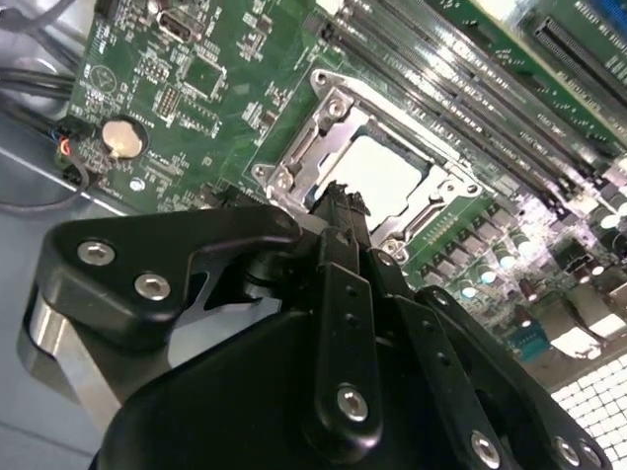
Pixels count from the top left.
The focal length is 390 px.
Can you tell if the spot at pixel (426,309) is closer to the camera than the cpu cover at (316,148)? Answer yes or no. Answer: Yes.
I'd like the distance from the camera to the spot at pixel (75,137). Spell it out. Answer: Nineteen centimetres.
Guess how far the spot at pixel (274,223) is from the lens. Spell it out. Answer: Eleven centimetres.
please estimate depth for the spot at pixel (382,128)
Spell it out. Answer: Eighteen centimetres.
